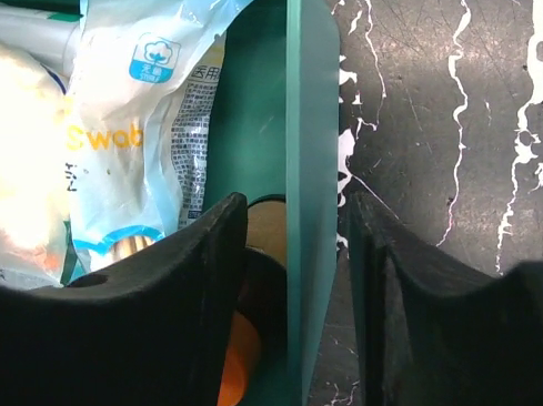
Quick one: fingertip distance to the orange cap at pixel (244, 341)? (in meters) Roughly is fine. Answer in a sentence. From the fingertips, the distance to the orange cap at pixel (244, 341) comes to 0.05 meters.
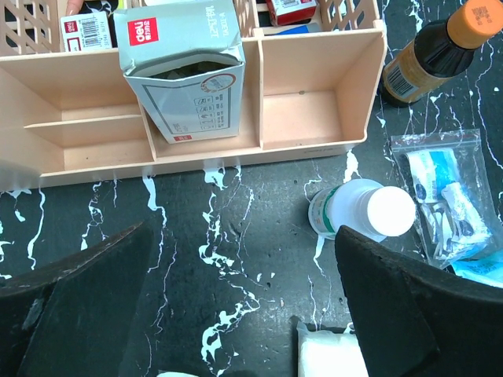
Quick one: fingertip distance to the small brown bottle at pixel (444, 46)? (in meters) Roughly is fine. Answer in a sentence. From the fingertips, the distance to the small brown bottle at pixel (444, 46) comes to 0.20 meters.
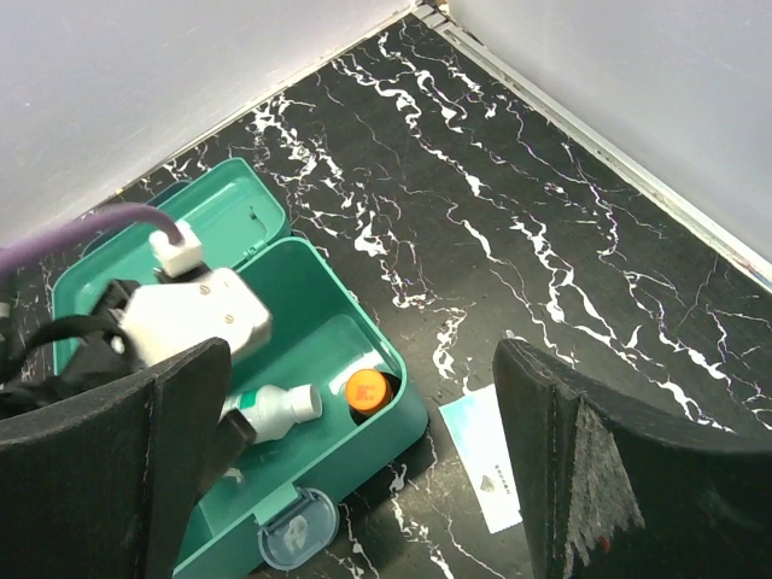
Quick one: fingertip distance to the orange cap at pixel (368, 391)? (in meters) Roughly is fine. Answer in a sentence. From the fingertips, the distance to the orange cap at pixel (368, 391) comes to 0.17 meters.
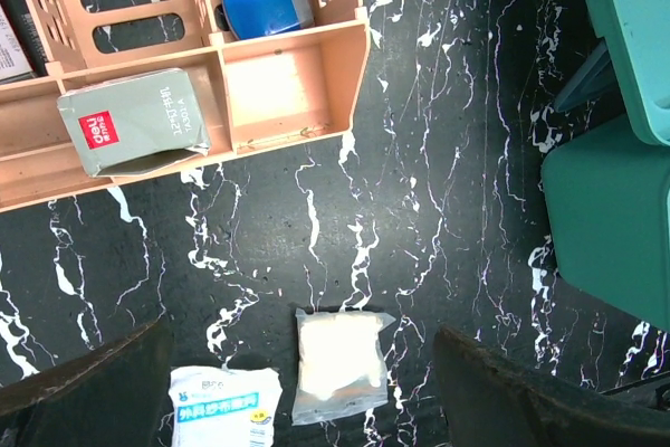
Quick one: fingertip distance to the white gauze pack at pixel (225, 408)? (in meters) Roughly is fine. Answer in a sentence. From the fingertips, the distance to the white gauze pack at pixel (225, 408) comes to 0.26 meters.
